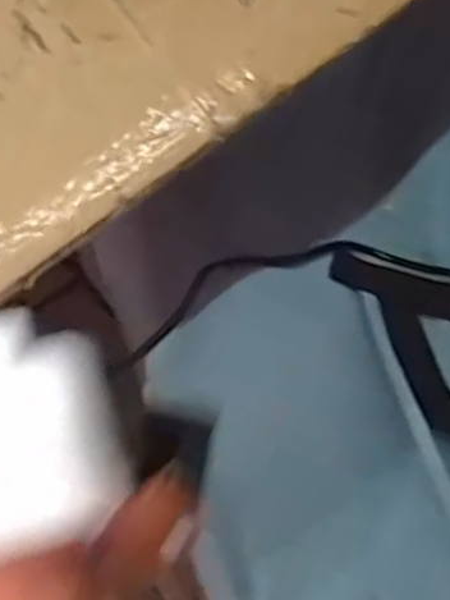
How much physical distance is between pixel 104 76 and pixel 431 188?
290 mm

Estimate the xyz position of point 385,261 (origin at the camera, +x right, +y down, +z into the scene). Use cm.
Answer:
(10.3, -2.8, 52.7)

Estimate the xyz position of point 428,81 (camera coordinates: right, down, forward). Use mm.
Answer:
(163, -180, 642)

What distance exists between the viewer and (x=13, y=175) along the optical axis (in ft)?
0.924

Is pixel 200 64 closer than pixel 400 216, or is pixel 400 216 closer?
pixel 200 64

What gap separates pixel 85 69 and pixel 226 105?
5.7cm

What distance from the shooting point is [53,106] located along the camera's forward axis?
0.288m

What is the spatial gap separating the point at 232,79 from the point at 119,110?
4.6 cm

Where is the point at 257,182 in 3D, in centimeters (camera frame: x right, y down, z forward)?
(2.9, -11.4, 73.6)

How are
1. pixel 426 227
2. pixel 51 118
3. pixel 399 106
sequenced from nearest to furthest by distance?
1. pixel 51 118
2. pixel 426 227
3. pixel 399 106

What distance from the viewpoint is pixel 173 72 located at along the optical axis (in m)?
0.293

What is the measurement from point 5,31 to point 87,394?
22.0cm

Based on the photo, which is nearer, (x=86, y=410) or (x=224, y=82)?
(x=86, y=410)

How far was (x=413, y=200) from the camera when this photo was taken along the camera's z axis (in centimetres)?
52.1

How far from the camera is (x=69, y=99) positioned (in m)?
0.289

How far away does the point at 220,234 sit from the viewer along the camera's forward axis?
2.533 feet

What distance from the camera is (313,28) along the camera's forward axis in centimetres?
30.4

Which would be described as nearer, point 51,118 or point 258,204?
point 51,118

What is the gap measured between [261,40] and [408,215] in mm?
250

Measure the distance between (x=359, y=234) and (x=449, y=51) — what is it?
0.655 ft

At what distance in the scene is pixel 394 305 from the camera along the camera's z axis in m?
0.523

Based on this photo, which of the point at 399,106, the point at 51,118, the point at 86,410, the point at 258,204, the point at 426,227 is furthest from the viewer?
the point at 258,204

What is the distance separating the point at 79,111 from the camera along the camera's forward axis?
11.36 inches
